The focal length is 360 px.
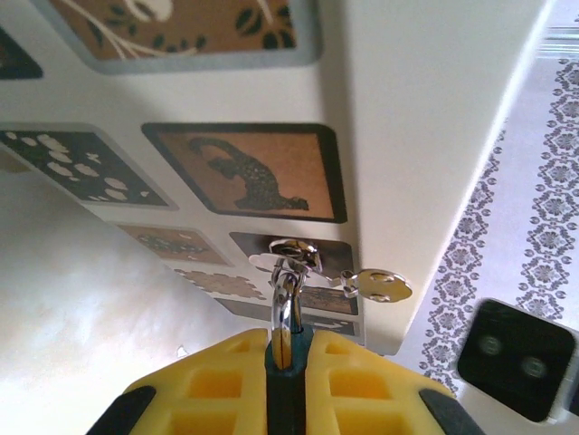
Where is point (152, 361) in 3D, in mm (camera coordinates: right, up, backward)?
(-60, -64, -162)

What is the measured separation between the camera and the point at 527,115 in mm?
653

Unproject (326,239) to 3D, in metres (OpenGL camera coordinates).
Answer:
(0.010, -0.004, -0.081)

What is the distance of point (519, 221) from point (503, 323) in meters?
0.575

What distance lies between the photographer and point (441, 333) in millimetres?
647

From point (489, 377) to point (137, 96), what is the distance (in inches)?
7.11

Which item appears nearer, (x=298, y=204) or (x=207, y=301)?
(x=298, y=204)

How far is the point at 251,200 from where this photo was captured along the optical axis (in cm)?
7.5

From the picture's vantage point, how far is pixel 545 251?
0.616 metres

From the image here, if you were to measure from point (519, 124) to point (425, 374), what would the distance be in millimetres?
494

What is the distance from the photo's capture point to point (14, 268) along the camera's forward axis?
3.73 inches

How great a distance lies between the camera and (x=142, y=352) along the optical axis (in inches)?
6.04

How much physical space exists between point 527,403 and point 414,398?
127 mm

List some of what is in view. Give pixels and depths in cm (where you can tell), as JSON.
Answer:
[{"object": "white box", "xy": [407, 109]}, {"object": "hasp", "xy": [294, 254], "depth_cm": 8.9}]

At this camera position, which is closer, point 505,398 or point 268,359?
point 268,359

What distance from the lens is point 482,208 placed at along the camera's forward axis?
25.81 inches

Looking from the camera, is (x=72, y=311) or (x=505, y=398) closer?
(x=72, y=311)

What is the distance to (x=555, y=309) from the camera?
1.970ft
